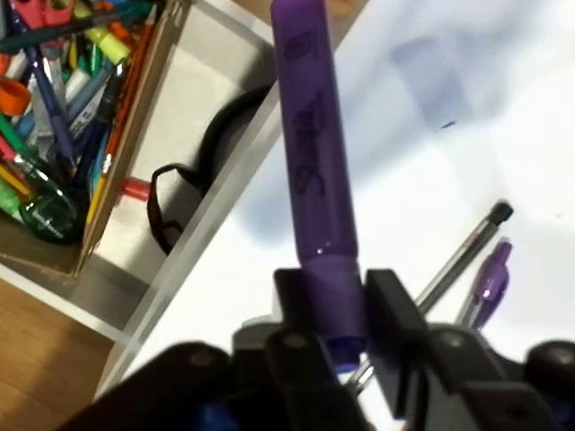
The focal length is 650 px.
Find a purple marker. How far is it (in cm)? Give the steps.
Position in the image: (306, 67)
Endpoints: (289, 182), (347, 175)
Span in the image = √((347 − 289)² + (182 − 175)²) = 58 px
Physical span ≈ 1.6 cm
Distance from the camera = focal length × physical span ÷ span in the image = 650 × 1.6 ÷ 58 = 17.9 cm
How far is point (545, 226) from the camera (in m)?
0.318
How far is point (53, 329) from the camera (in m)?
1.122
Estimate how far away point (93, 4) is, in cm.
52.6
